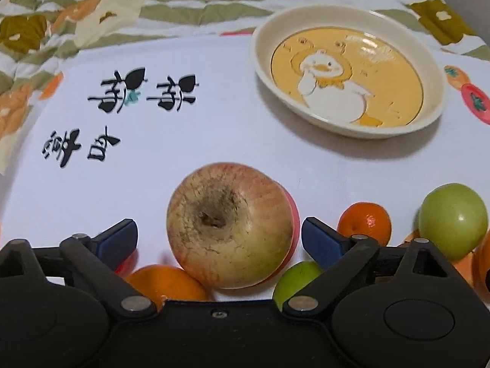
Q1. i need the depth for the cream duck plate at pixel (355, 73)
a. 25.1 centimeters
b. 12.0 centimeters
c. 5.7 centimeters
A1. a

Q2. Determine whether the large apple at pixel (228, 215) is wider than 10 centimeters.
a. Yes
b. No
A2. b

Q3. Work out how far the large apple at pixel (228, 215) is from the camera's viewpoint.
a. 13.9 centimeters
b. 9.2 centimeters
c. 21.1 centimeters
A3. a

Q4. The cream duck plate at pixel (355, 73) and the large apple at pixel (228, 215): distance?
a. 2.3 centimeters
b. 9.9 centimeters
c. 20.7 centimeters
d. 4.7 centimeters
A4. c

